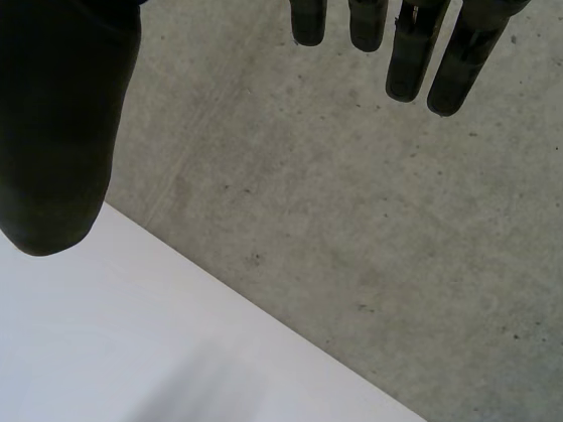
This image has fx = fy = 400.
1. Which lies at a shorter distance from the camera: point (36,394) or point (131,94)? Answer in a sentence.
Looking at point (36,394) and point (131,94), the camera sits closer to point (36,394).
2. Which lies at a shorter distance from the camera: point (522,126) or point (377,386)? Answer in a sentence.
Looking at point (522,126) and point (377,386), the camera sits closer to point (522,126).
3. How far is point (522,126) to point (36,394)? Report lengths in metres. Answer in a sentence.
From point (522,126) to point (36,394) it is 0.705 m.
4. So how far is point (377,386) from point (222,169)? Report lengths in metres. Answer in a sentence.
The distance of point (377,386) from point (222,169) is about 0.471 m.
5. At what distance from the camera does point (503,219) appear? Report lengths in metres. Answer in a sentence.
Point (503,219) has a depth from the camera of 0.627 m.
